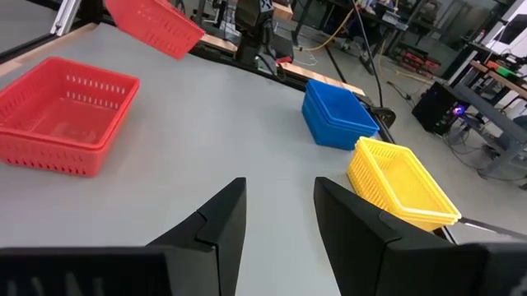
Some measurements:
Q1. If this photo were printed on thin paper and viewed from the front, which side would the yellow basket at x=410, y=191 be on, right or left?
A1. right

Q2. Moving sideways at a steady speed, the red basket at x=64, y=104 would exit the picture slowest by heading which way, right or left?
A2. right

